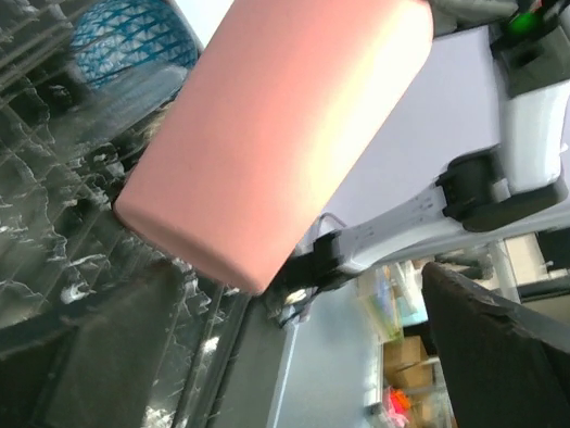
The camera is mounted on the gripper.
Query: Determine the distance from the surface at x=250, y=219 to the surface at x=528, y=386. A rough figure will do.
Result: approximately 9 centimetres
Query: Less than 200 centimetres between the lens and the surface at x=412, y=398? (Y/N)
Result: N
Query: What's the camera-distance offset of the surface at x=215, y=84 beyond the surface at x=528, y=386? A rough figure will do.
Result: approximately 7 centimetres
Query: Now find how far the surface at x=40, y=244 is from the surface at x=338, y=406. A rough figure will do.
Result: approximately 67 centimetres
Query: Could you estimate how far the surface at x=338, y=406 is from the camera? A rough figure will do.
Result: approximately 84 centimetres
Query: Which is closer to where the photo was taken from, the surface at x=40, y=244 or the surface at x=370, y=178?
Result: the surface at x=40, y=244
